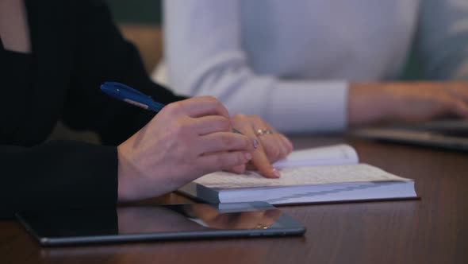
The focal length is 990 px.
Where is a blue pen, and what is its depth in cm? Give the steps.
Position in the image: (134, 96)
Opposite edges: (101, 85), (240, 133)
Span in pixels = √((240 - 101)² + (133 - 85)²) = 147 px
Real span ≈ 12.2 cm
Depth = focal length · real span / span in pixels = 990 · 12.2 / 147 = 82.2 cm
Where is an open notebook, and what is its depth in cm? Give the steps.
Position in the image: (304, 180)
Opposite edges: (178, 190), (412, 180)
Span in pixels = √((412 - 178)² + (190 - 180)²) = 234 px
Real span ≈ 19.9 cm
Depth = focal length · real span / span in pixels = 990 · 19.9 / 234 = 84.2 cm
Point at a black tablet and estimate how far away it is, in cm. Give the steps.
Position in the image: (159, 223)
Opposite edges: (24, 226), (300, 223)
Span in pixels = √((300 - 24)² + (226 - 223)²) = 276 px
Real span ≈ 20.2 cm
Depth = focal length · real span / span in pixels = 990 · 20.2 / 276 = 72.5 cm
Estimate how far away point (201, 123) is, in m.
0.81
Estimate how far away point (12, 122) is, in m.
1.00
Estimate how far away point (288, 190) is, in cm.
82.2
